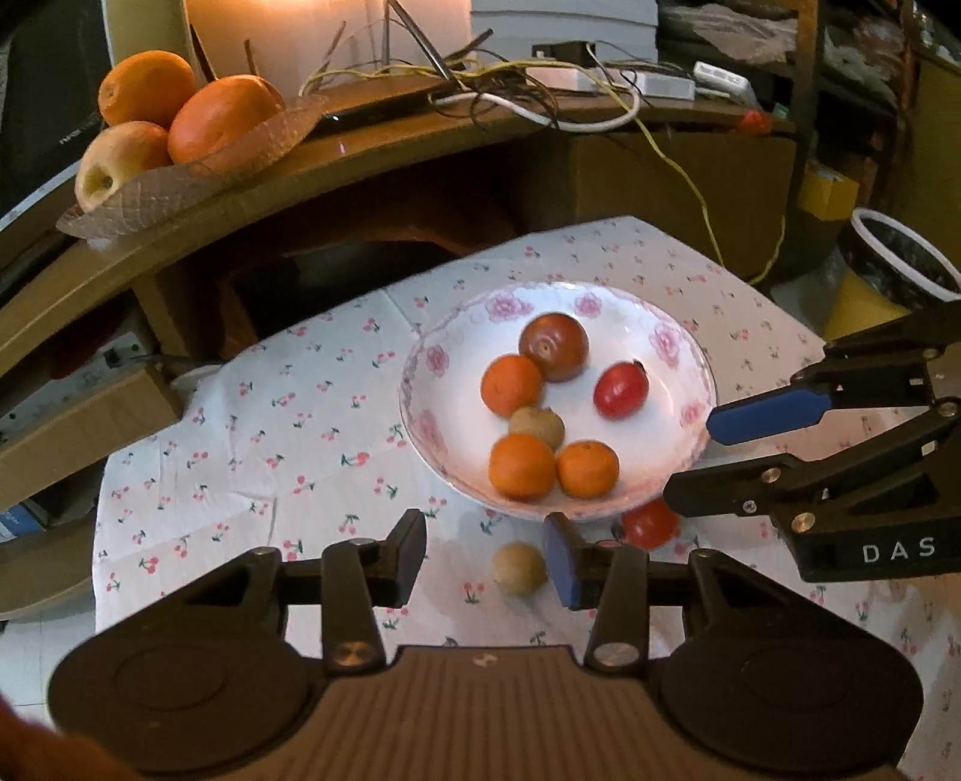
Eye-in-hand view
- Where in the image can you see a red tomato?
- (x=620, y=390)
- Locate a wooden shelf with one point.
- (x=361, y=168)
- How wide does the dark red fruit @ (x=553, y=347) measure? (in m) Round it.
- 0.04 m.
